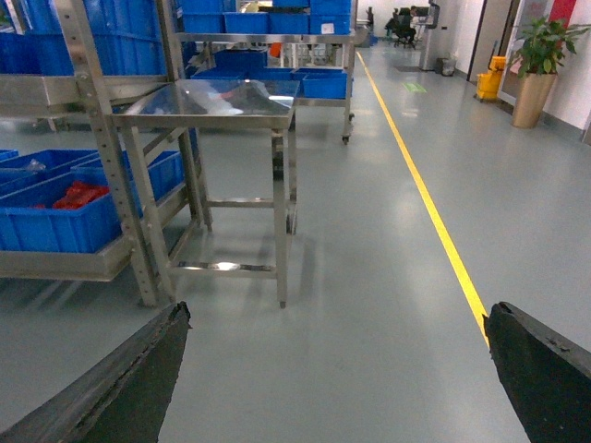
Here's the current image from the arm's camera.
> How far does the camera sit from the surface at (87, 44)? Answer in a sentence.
The surface at (87, 44) appears at a camera distance of 39.3 inches.
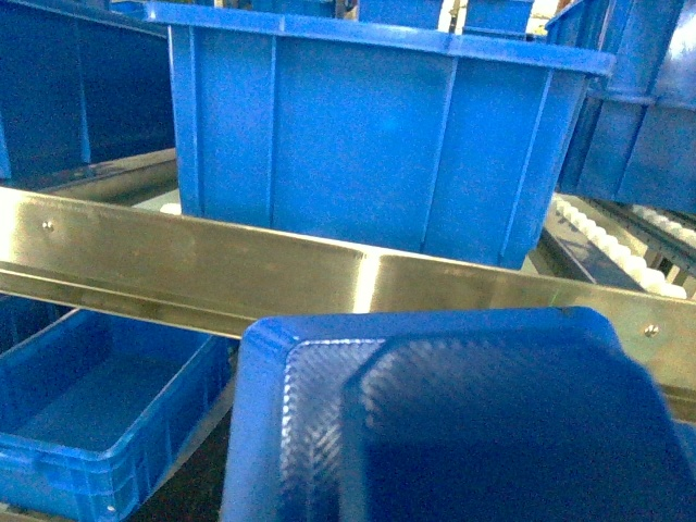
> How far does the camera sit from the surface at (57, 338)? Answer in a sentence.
The surface at (57, 338) appears at a camera distance of 32.9 inches.
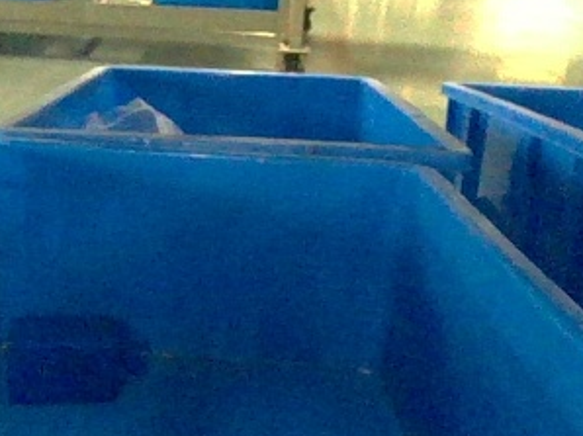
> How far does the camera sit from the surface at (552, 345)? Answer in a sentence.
The surface at (552, 345) appears at a camera distance of 11.7 inches.
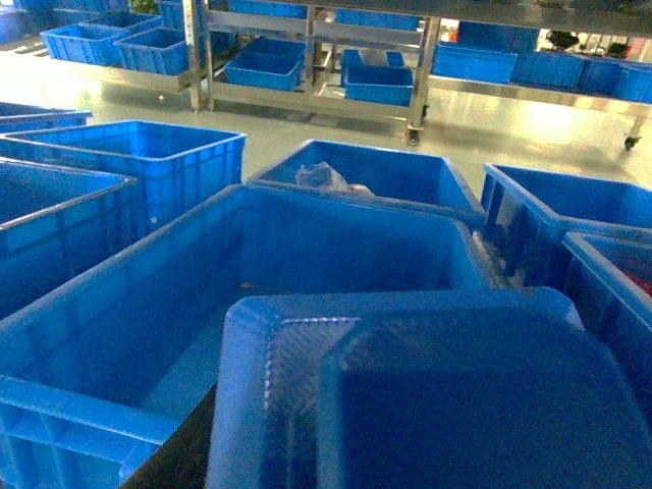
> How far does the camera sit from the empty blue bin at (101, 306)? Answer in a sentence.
The empty blue bin at (101, 306) appears at a camera distance of 12.1 inches.
